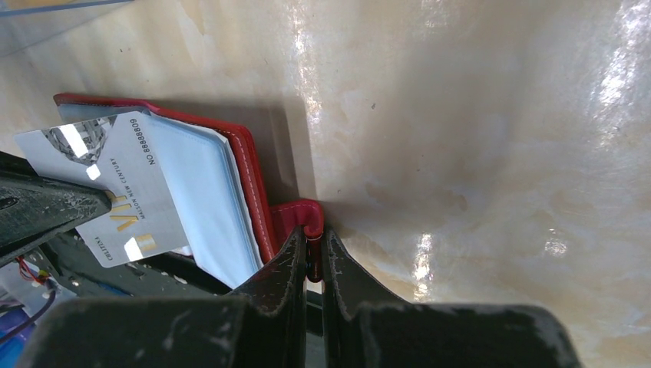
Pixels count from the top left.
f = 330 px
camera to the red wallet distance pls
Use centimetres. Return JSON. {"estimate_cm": 14.3}
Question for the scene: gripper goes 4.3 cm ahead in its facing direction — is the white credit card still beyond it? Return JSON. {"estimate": false}
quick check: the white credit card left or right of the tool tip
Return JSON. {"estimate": "left"}
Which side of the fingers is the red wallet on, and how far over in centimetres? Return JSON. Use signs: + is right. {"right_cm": -1.8}
